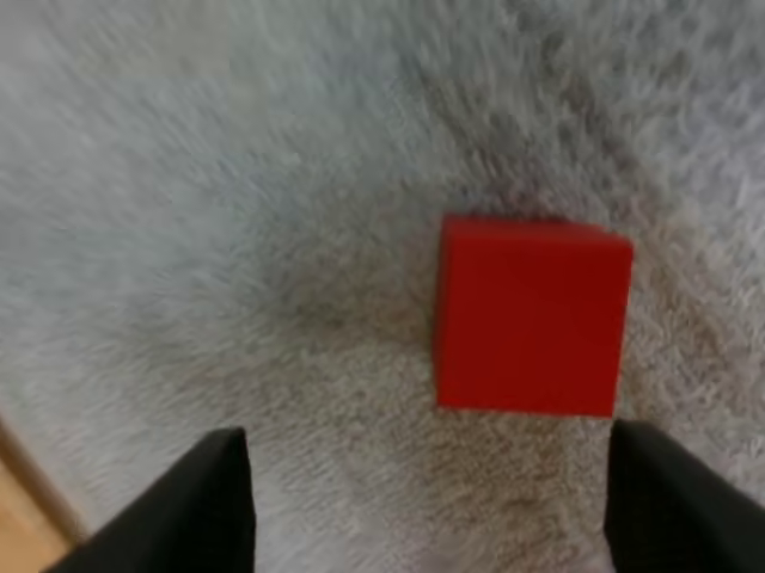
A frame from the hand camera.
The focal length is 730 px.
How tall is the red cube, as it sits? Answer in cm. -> approximately 3.5 cm
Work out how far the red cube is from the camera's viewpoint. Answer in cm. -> approximately 15.4 cm
